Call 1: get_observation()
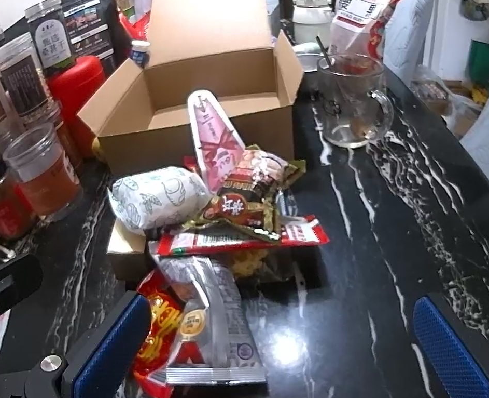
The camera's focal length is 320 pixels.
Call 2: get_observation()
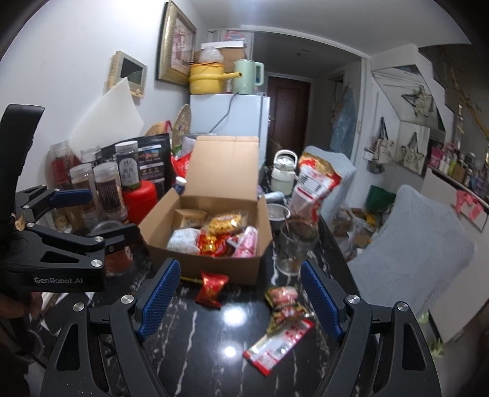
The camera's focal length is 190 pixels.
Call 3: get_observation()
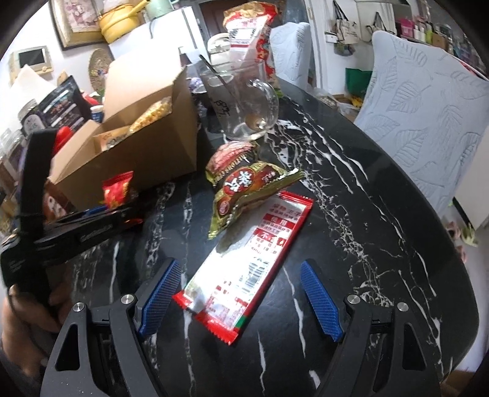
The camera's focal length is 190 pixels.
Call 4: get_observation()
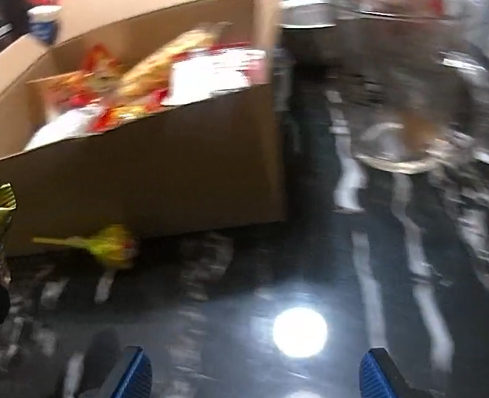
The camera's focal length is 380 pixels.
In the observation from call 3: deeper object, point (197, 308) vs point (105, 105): Point (105, 105).
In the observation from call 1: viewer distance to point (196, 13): 53.2 centimetres.
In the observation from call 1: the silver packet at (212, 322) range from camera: 20.4 centimetres.
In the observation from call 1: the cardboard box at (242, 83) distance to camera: 55.0 centimetres.
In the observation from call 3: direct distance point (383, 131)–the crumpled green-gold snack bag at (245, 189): 53.6 centimetres.
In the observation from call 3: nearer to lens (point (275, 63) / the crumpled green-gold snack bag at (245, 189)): The crumpled green-gold snack bag at (245, 189).
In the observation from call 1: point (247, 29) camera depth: 51.4 centimetres.
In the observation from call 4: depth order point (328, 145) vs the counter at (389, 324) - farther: Point (328, 145).
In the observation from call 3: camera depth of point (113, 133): 30.9 centimetres.
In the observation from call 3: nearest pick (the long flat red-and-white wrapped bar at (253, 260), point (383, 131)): The long flat red-and-white wrapped bar at (253, 260).
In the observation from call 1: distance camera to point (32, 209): 38.7 centimetres.
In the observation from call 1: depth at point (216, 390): 21.2 centimetres.
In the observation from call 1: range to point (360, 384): 19.6 centimetres.
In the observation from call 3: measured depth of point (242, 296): 12.2 centimetres.
